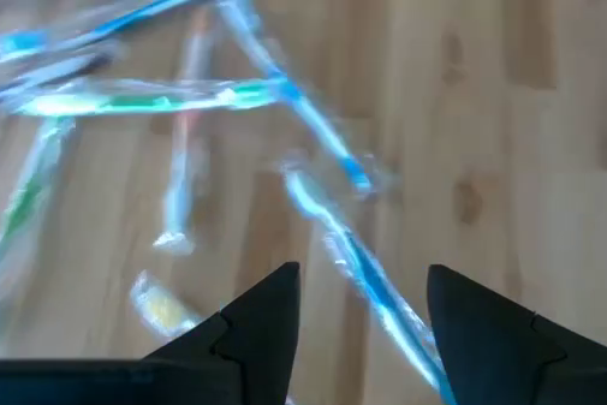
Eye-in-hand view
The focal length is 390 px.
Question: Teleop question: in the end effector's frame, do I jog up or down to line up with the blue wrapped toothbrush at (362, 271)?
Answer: down

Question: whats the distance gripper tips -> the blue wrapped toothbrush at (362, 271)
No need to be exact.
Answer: 15 centimeters

